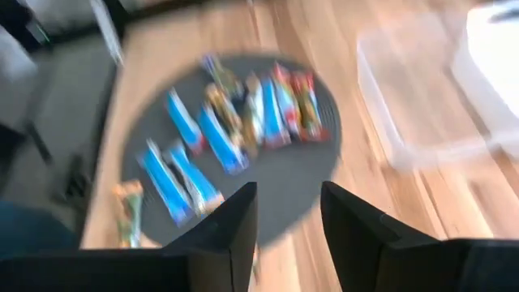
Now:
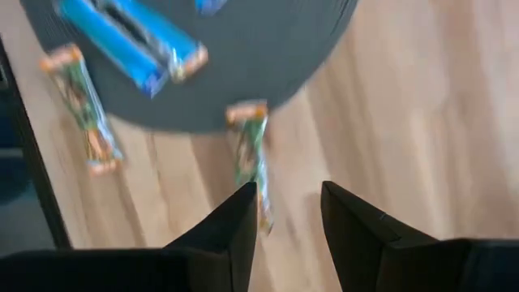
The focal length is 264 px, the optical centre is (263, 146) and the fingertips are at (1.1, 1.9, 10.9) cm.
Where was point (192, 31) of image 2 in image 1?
[216, 183]
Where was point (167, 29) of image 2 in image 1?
[200, 179]
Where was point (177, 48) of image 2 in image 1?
[203, 190]
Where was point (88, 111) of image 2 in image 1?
[129, 228]
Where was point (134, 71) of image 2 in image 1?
[172, 207]
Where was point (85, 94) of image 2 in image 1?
[133, 217]
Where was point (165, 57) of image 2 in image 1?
[194, 197]
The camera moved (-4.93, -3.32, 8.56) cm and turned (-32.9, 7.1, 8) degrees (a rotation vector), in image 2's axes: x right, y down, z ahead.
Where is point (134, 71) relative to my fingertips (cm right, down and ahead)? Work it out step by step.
In image 1: (172, 207)
Lens distortion: small
Corrected for the turn = (172, 207) rotated by (32.9, -7.1, -8) degrees = (129, 66)
Shift in x = 129 - 134 = -5 px, too small to triangulate
Depth by eye ~ 26.5 cm
Right of the camera ~ -13.1 cm
Down from the camera ~ -7.6 cm
Offset = (right, down, depth) - fingertips = (-13.1, -7.6, 26.5) - (1.1, 1.9, 10.9) = (-14.2, -9.5, 15.6) cm
Would closing now pinch that exact spot? no
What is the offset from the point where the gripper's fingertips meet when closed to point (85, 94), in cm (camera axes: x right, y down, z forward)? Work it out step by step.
In image 1: (133, 217)
Lens distortion: small, but the shift is too small to rely on once the turn is undone
Depth by eye ~ 27.1 cm
Right of the camera ~ -18.5 cm
Down from the camera ~ -5.4 cm
Offset = (right, down, depth) - fingertips = (-18.5, -5.4, 27.1) - (1.1, 1.9, 10.9) = (-19.6, -7.3, 16.2) cm
Would closing now pinch that exact spot? no
